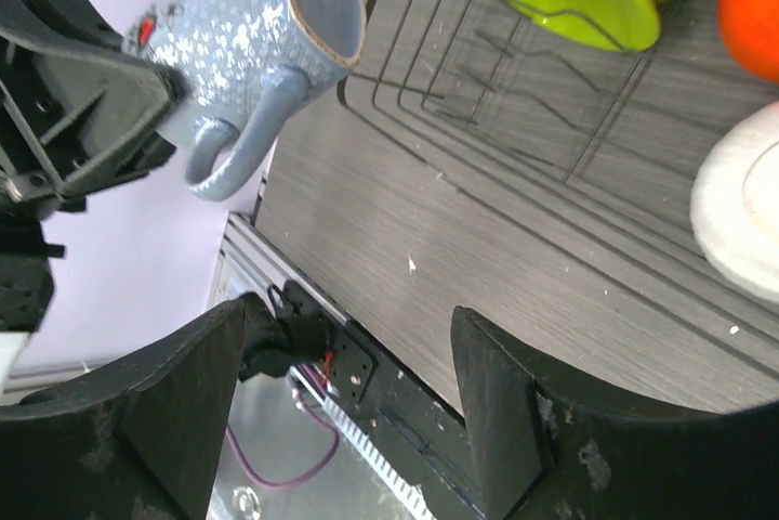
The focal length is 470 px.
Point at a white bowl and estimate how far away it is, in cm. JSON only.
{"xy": [751, 190], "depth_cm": 22.7}
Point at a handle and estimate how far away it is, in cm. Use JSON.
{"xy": [286, 83], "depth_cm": 17.1}
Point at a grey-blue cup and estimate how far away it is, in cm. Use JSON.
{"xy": [261, 53], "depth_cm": 16.7}
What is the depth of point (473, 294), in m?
0.45
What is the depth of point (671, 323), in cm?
32.5
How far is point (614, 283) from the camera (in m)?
0.35
